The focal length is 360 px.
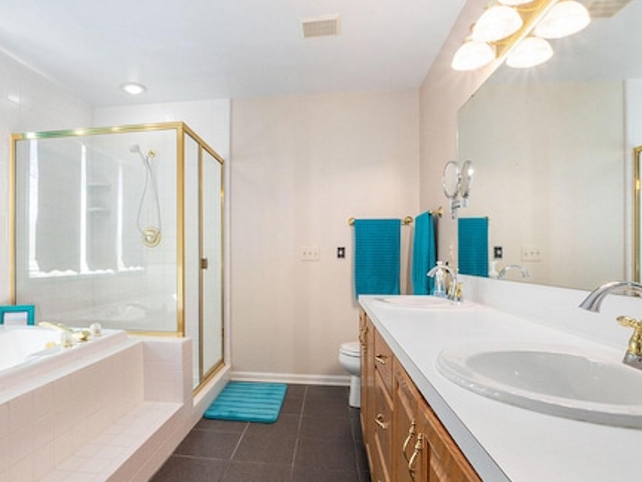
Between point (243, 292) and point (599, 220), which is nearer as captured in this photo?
point (599, 220)

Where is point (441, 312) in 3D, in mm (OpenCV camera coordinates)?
(494, 307, 1623)

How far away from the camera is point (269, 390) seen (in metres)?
2.67

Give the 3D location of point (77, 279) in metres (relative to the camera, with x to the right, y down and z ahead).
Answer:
(-1.74, 0.28, 2.35)

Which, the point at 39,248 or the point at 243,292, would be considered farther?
the point at 243,292

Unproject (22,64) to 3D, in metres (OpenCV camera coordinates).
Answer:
(-2.05, -1.21, 2.24)

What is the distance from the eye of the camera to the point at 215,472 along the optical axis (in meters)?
1.63

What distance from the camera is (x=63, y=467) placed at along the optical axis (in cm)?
128

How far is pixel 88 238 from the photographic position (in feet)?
7.74

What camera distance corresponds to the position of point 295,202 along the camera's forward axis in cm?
295

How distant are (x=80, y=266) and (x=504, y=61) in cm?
273

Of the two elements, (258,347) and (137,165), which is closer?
(137,165)

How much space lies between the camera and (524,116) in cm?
148

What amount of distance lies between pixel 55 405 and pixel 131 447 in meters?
0.38

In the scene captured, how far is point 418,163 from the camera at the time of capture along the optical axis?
2.99m

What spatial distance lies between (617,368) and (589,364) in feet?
0.20

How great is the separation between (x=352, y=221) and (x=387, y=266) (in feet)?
1.44

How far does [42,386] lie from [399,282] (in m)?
2.38

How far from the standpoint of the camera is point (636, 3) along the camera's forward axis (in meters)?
1.02

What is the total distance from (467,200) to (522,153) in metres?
0.51

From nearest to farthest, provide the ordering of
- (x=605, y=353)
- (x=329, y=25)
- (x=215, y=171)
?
(x=605, y=353) → (x=329, y=25) → (x=215, y=171)

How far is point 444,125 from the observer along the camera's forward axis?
2.42 m

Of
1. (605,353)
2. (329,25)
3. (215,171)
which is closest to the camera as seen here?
(605,353)
